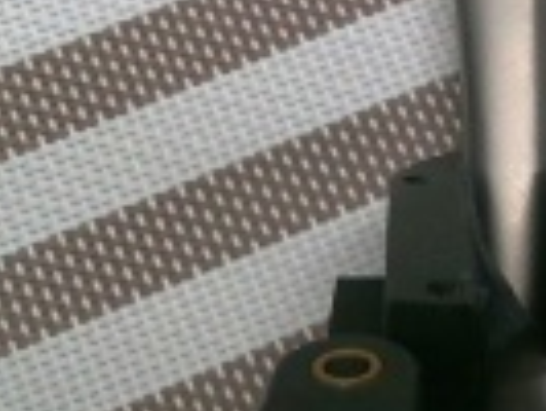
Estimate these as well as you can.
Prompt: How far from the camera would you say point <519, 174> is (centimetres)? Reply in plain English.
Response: Relative to the camera, point <519, 174> sits at a depth of 9.4 cm.

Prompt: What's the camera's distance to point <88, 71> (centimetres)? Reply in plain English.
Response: The distance from the camera to point <88, 71> is 12.1 cm.

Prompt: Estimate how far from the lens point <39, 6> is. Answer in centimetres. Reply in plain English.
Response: Looking through the camera, point <39, 6> is about 12.3 cm away.

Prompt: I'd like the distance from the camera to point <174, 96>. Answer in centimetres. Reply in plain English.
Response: Point <174, 96> appears at a camera distance of 11.9 cm.

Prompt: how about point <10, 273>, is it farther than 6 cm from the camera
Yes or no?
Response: Yes.

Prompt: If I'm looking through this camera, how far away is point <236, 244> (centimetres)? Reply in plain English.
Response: Point <236, 244> lies at roughly 11.5 cm from the camera.

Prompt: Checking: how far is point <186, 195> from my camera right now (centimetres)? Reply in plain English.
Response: Looking through the camera, point <186, 195> is about 11.7 cm away.

